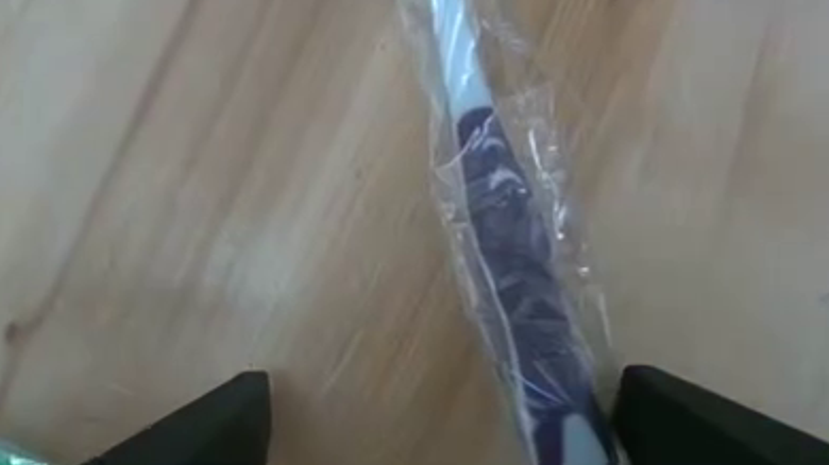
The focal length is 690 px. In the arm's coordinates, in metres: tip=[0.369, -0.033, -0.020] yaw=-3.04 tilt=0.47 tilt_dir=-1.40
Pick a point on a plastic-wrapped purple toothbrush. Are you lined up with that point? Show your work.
Plastic-wrapped purple toothbrush: at (515, 268)
Going straight down, the gripper lands at: (457, 393)
Error right in the picture ~ 0.008 m
Error up in the picture ~ 0.018 m
Picture right, in the arm's axes = (cos(yaw), sin(yaw)) = (cos(-3.04), sin(-3.04)) = (-0.995, -0.101)
Picture up, in the arm's axes = (-sin(yaw), cos(yaw)) = (0.101, -0.995)
Move = error right * picture right + error up * picture up = 0.008 * (-0.995, -0.101) + 0.018 * (0.101, -0.995) = (-0.006, -0.019) m
Goal = tip + move = (0.369, -0.033) + (-0.006, -0.019) = (0.363, -0.052) m
Length of the move = sqrt((-0.006)**2 + (-0.019)**2) = 0.01992 m
Lined up (within 0.02 m)? 0.01992 < 0.02, so yes
